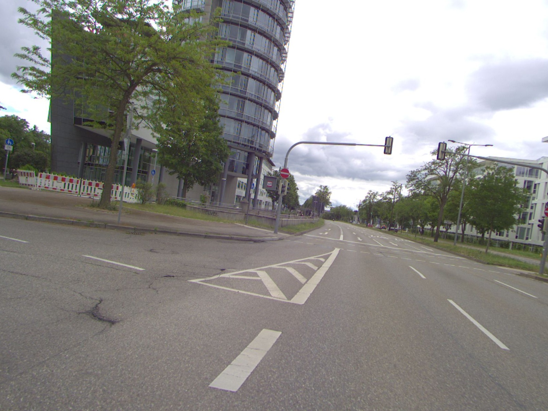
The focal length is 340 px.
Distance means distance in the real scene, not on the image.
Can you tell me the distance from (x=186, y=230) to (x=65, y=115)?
26.1 meters

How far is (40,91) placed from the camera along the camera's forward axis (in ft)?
52.9

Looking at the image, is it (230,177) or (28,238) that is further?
(230,177)

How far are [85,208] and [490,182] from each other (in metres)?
25.9

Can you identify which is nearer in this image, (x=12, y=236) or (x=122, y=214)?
(x=12, y=236)

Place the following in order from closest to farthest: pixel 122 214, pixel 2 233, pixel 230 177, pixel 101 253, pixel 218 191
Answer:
pixel 101 253, pixel 2 233, pixel 122 214, pixel 218 191, pixel 230 177

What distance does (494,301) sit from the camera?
766cm

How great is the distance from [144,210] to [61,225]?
7.70 m

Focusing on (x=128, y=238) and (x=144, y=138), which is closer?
(x=128, y=238)

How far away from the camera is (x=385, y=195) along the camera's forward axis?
6938cm

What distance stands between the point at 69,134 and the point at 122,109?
21.6m

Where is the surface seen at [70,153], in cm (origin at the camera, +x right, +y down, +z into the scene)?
(-1949, -474, 3393)

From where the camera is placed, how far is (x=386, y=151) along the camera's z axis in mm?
19361

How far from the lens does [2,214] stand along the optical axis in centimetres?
1090

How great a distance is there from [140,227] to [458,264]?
581 inches

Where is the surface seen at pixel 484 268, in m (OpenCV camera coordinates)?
(10.69, 3.09, 16.41)

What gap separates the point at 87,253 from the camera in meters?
7.27

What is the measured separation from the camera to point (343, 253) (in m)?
14.9

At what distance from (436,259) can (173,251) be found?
1484 centimetres

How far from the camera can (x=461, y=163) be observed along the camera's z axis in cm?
3466

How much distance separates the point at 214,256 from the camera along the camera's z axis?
9369mm

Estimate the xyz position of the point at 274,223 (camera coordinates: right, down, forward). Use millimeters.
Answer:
(94, 1296, 25341)

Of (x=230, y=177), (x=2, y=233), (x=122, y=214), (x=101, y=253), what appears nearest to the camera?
(x=101, y=253)
